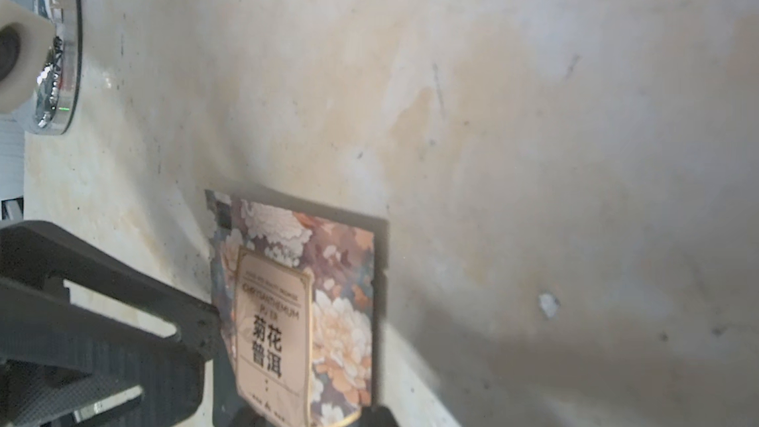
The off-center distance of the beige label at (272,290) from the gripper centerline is 1.5 cm to the left.
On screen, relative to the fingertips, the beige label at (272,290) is higher.
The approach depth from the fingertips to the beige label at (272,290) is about 5.1 cm.
